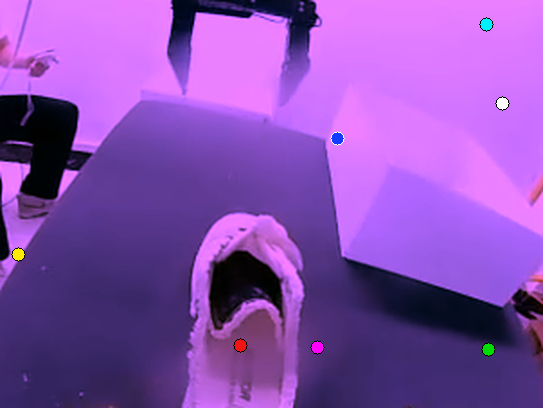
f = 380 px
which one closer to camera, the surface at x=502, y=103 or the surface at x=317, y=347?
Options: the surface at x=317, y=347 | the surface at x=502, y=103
the surface at x=317, y=347
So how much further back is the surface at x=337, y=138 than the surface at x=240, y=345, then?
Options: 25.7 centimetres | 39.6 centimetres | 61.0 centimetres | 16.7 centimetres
39.6 centimetres
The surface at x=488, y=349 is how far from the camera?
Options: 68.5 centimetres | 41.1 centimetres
41.1 centimetres
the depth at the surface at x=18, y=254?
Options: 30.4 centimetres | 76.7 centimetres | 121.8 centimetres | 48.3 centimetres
121.8 centimetres
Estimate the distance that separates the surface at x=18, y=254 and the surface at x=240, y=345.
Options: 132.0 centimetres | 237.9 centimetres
132.0 centimetres
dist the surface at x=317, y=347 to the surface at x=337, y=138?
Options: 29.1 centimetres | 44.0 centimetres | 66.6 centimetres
44.0 centimetres
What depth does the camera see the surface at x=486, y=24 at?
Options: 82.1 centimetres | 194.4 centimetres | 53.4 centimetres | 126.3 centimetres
126.3 centimetres
